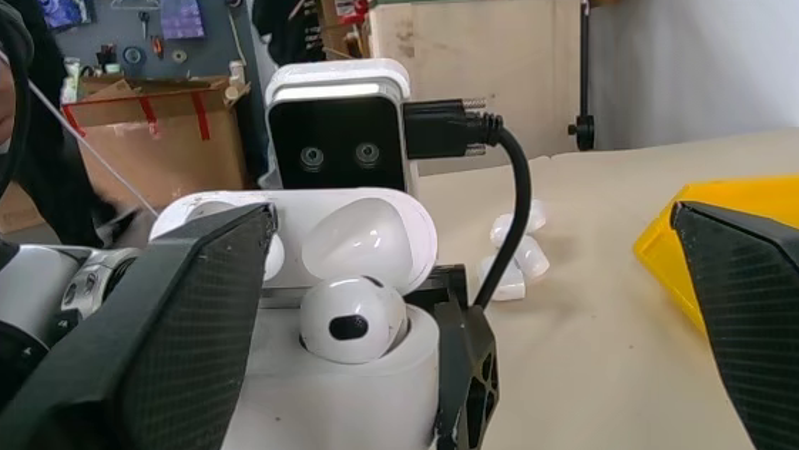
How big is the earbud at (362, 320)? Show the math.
Real size ~ 2.2 cm
Endpoints: (301, 320), (405, 320)
Apparent size = 405 - 301 = 104 px
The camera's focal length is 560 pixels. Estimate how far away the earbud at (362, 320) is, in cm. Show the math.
Distance from the camera = focal length * real size / apparent size = 560 * 2.2 / 104 = 11.8 cm
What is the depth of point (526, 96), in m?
1.027
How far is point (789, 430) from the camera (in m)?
0.070
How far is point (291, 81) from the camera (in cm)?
17.4
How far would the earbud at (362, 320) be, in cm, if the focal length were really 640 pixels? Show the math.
Distance from the camera = focal length * real size / apparent size = 640 * 2.2 / 104 = 13.5 cm
